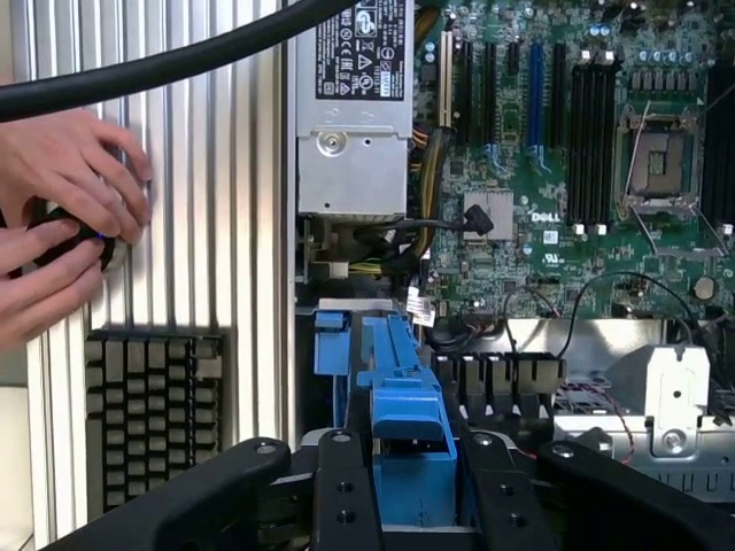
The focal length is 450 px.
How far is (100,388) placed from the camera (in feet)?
1.336

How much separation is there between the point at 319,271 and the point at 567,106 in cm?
28.3

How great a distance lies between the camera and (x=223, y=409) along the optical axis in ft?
1.405

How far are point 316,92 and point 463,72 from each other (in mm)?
199

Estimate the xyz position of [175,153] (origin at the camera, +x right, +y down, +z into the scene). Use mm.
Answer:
(-182, -121, 426)

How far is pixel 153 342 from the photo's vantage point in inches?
15.84

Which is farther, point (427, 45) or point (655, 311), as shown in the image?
point (655, 311)

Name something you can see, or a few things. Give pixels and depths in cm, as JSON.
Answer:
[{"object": "keyboard", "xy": [156, 413], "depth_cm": 40.6}, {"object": "blue carrier", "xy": [404, 401], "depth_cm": 11.8}]

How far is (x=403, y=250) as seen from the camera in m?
0.363

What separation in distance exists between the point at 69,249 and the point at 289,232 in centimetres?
23.8

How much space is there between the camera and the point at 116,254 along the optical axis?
16.58 inches

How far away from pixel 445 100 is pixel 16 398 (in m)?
0.567

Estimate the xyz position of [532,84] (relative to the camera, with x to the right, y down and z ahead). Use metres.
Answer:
(0.146, -0.174, 0.397)

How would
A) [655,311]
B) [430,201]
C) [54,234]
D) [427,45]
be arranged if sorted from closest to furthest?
[430,201]
[54,234]
[427,45]
[655,311]

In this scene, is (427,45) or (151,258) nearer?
(427,45)

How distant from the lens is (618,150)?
0.409m

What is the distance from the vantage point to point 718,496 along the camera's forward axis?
1.154 feet

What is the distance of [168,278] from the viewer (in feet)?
1.424
